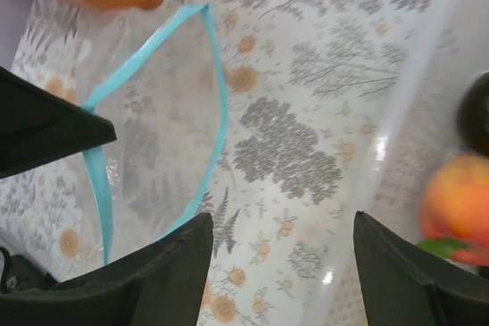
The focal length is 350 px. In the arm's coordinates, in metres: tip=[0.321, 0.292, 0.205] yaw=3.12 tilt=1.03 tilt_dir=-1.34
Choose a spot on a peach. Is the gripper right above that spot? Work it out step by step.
Peach: at (476, 204)
Spot straight below the gripper: (366, 216)
Offset right in the image: about 0.084 m
Offset up in the image: about 0.009 m
Image right, in the arm's axes = (cos(yaw), sin(yaw)) = (cos(3.12), sin(3.12)) = (-1.000, 0.022)
Image up, in the arm's axes = (-sin(yaw), cos(yaw)) = (-0.022, -1.000)
Move = offset right * image right + offset up * image up = 0.084 * (-1.000, 0.022) + 0.009 * (-0.022, -1.000) = (-0.084, -0.007) m
New position = tip + move = (0.321, 0.292) + (-0.084, -0.007) = (0.237, 0.285) m
Length of the move = sqrt((-0.084)^2 + (-0.007)^2) = 0.084 m
Lined up (within 0.02 m)? 0.084 >= 0.02, so no
